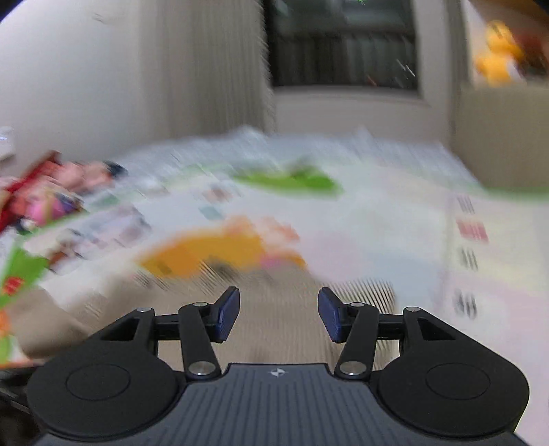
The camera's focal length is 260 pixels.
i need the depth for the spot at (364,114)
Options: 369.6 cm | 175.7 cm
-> 175.7 cm
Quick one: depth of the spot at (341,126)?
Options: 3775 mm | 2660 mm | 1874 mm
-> 1874 mm
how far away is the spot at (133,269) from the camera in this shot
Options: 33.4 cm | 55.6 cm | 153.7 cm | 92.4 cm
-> 33.4 cm
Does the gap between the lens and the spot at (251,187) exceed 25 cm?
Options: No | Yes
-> Yes
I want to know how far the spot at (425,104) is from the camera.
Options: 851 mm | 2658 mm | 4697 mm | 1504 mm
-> 1504 mm
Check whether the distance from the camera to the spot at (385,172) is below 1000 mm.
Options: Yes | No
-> Yes
